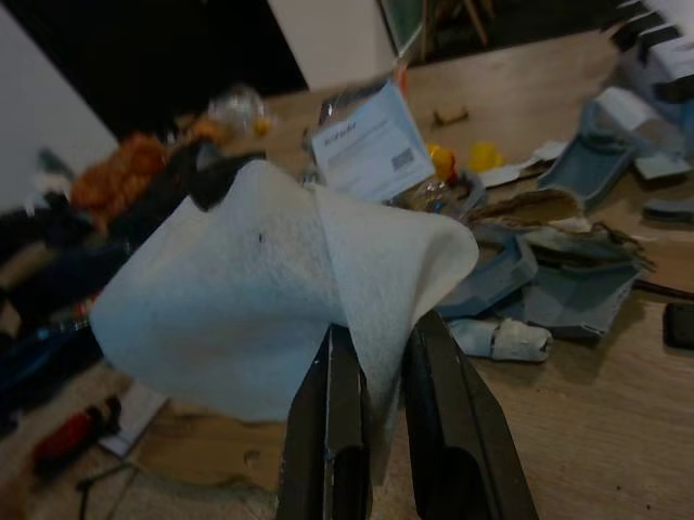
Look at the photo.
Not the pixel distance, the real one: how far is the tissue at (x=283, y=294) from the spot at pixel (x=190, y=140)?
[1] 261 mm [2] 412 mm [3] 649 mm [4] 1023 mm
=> 3
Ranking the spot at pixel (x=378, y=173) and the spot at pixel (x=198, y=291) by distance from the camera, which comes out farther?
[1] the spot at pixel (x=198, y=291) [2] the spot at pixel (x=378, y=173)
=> 2
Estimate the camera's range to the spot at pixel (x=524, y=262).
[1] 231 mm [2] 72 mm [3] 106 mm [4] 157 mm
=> 1
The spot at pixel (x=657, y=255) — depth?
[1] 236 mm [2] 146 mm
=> 1
